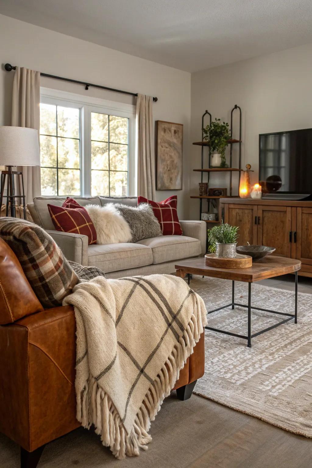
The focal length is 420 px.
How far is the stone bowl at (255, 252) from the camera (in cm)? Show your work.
Edge pixels: (236, 248), (274, 251)
Actual span ≈ 26.5 cm
Apparent span = sqrt((274 - 236)^2 + (251 - 248)^2) = 38 px
Depth = focal length * actual span / apparent span = 420 * 26.5 / 38 = 292.9 cm
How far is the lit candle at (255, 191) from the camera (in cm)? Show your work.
Edge pixels: (256, 183), (256, 199)
Actual span ≈ 19.2 cm
Apparent span = 199 - 183 = 16 px
Depth = focal length * actual span / apparent span = 420 * 19.2 / 16 = 504.0 cm
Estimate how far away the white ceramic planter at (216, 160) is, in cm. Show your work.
Edge pixels: (216, 152), (216, 167)
Actual span ≈ 20.6 cm
Apparent span = 167 - 152 = 15 px
Depth = focal length * actual span / apparent span = 420 * 20.6 / 15 = 576.8 cm
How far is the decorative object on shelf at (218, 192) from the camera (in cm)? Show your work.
Edge pixels: (208, 192), (226, 192)
Actual span ≈ 25.5 cm
Apparent span = 226 - 208 = 18 px
Depth = focal length * actual span / apparent span = 420 * 25.5 / 18 = 595.0 cm
